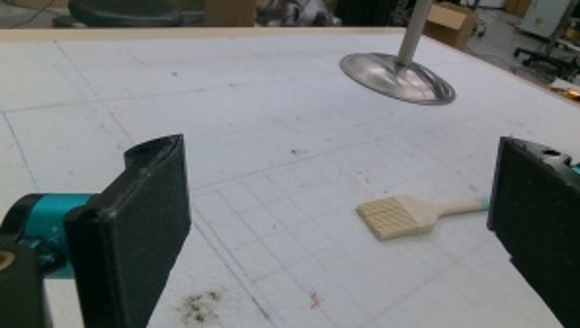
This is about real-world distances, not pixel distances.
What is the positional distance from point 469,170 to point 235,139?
200 mm

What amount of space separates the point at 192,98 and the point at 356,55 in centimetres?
26.8

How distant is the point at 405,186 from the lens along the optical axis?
1.047 ft

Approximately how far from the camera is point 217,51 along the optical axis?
0.473 meters

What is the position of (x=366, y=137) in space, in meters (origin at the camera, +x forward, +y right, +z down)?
(0.374, 0.067, -0.024)

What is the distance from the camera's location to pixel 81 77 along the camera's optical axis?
357 mm

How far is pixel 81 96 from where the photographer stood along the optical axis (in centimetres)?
33.1

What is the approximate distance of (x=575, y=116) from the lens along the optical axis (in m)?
0.552

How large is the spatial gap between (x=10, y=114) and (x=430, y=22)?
9.402 ft

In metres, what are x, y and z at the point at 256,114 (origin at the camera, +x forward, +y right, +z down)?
(0.366, -0.029, -0.043)

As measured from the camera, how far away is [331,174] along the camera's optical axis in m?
0.312

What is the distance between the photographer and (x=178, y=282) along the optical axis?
20.7 cm

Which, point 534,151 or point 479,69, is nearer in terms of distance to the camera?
point 534,151

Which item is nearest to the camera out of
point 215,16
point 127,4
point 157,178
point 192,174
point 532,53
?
point 157,178

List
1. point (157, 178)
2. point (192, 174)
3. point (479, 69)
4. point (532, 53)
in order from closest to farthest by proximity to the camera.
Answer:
point (157, 178), point (192, 174), point (479, 69), point (532, 53)

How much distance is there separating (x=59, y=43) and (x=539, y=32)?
400.8cm

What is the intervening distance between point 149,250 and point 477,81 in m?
0.610

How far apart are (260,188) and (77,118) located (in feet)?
0.475

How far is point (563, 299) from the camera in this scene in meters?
0.076

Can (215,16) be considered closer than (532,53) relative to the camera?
Yes

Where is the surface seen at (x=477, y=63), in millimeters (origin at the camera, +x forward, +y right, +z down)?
(680, 308, -165)

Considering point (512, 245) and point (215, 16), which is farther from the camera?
point (215, 16)

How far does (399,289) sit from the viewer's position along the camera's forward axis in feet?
0.758
